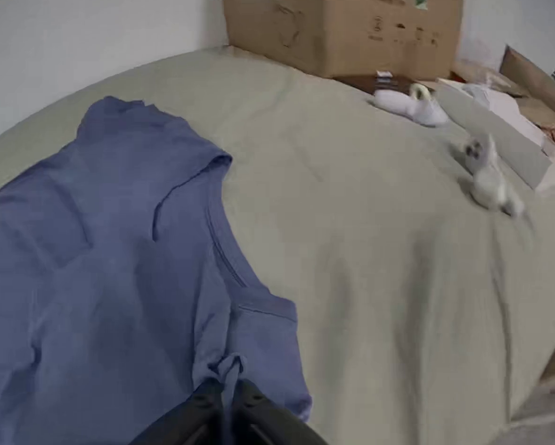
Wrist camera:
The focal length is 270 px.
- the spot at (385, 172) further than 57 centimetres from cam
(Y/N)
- N
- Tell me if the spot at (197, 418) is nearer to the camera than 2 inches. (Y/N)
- N
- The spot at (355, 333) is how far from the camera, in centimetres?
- approximately 16.4 centimetres
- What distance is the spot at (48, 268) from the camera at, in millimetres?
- approximately 176 millimetres
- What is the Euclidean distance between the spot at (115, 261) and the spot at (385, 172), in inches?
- approximately 11.4 inches
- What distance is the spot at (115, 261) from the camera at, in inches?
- approximately 7.3 inches
